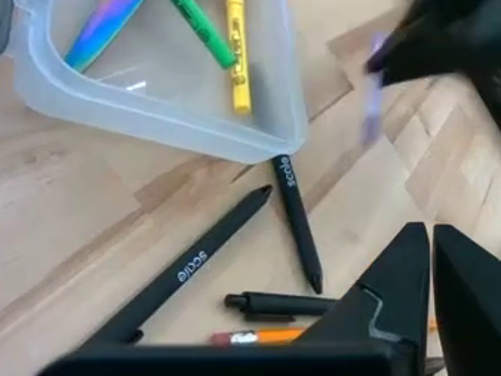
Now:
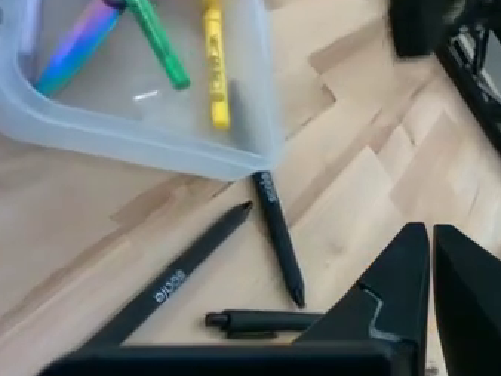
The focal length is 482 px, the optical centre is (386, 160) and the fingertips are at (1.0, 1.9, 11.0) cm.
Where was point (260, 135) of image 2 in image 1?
[281, 118]
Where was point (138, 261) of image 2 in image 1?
[161, 240]
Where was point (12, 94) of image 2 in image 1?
[44, 67]
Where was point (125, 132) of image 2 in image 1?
[149, 110]
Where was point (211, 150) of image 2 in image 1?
[233, 131]
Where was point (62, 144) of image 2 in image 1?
[89, 120]
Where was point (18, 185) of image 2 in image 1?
[45, 160]
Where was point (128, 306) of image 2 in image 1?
[151, 285]
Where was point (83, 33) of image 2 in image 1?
[109, 11]
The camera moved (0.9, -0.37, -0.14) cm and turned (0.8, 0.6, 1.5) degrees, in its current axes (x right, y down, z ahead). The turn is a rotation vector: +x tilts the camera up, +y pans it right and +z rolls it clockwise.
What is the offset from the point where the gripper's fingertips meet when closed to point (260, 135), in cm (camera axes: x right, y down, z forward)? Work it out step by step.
Same point in image 1: (281, 118)
Lens distortion: small
With the camera's turn undone = (281, 118) rotated by (-0.8, -0.6, -1.5) degrees = (275, 128)
Shift in x = 275 - 260 = 15 px
Pixels from centre = 275 - 386 = -111 px
Depth = (focal length · move right - pixels from centre · move ahead) / shift = (482 · 0.9 - (-111) · (-0.14)) / 15 = (433.8 - 15.54) / 15 = 418.26 / 15 = 27.9 cm
Right of the camera = (x - centre x) · depth / focal length = (260 - 386) · 27.9 / 482 = -7.3 cm
Down from the camera = (y - centre y) · depth / focal length = (135 - 160) · 27.9 / 482 = -1.4 cm
From the fingertips = (right, down, depth) - fingertips = (-7.3, -1.4, 27.9) - (1.0, 1.9, 11.0) = (-8.3, -3.3, 16.9) cm
Between the fingers? no
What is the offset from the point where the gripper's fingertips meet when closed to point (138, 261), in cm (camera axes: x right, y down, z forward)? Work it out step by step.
Same point in image 1: (161, 240)
Lens distortion: small
With the camera's turn undone = (161, 240) rotated by (-0.8, -0.6, -1.5) degrees = (157, 253)
Shift in x = 157 - 138 = 19 px
Pixels from centre = 157 - 386 = -229 px
Depth = (focal length · move right - pixels from centre · move ahead) / shift = (482 · 0.9 - (-229) · (-0.14)) / 19 = (433.8 - 32.06) / 19 = 401.74 / 19 = 21.1 cm
Right of the camera = (x - centre x) · depth / focal length = (138 - 386) · 21.1 / 482 = -10.9 cm
Down from the camera = (y - centre y) · depth / focal length = (261 - 160) · 21.1 / 482 = 4.4 cm
From the fingertips = (right, down, depth) - fingertips = (-10.9, 4.4, 21.1) - (1.0, 1.9, 11.0) = (-11.9, 2.5, 10.1) cm
Between the fingers? no
